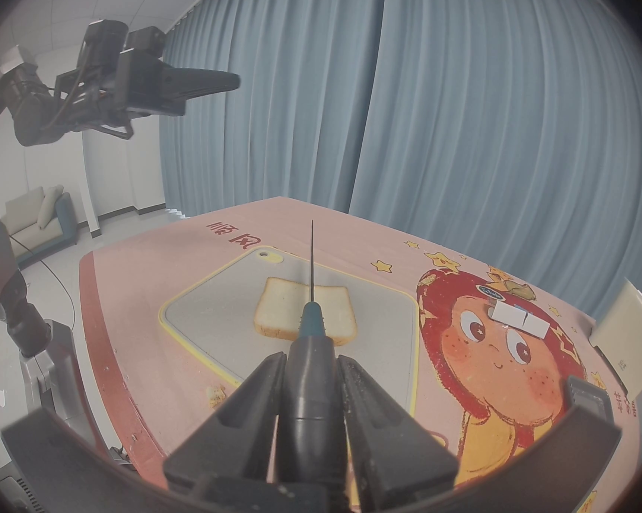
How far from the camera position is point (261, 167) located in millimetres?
1295

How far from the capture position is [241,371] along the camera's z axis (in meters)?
0.132

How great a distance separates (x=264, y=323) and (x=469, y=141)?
3.324 ft

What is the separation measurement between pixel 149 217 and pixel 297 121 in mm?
2634

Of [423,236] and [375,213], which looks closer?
[423,236]

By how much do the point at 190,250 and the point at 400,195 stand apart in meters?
0.912

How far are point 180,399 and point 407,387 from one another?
18.0 cm

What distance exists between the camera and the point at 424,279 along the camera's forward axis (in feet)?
0.960

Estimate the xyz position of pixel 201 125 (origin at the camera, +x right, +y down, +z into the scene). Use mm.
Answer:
(-1143, -1272, 1452)

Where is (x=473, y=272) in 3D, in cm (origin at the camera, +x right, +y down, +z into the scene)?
(31.7, 3.3, 34.2)

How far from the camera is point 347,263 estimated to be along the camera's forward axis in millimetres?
303

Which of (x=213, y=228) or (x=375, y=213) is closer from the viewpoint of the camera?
(x=213, y=228)

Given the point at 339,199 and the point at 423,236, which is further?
the point at 339,199

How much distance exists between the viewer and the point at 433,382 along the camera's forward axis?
5.60 inches

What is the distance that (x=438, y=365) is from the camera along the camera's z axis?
0.522ft

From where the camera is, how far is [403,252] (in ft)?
1.223

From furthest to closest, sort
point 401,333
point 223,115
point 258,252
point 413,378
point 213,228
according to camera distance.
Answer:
point 223,115, point 213,228, point 258,252, point 401,333, point 413,378

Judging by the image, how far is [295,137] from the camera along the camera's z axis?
1.060 m

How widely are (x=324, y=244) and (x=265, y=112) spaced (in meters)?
1.280

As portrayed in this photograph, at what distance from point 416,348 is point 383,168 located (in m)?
0.920

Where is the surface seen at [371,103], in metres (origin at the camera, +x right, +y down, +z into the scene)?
(0.242, -0.712, 0.743)

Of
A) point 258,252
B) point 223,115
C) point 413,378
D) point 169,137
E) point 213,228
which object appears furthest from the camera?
point 169,137

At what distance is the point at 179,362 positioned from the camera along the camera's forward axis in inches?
4.92
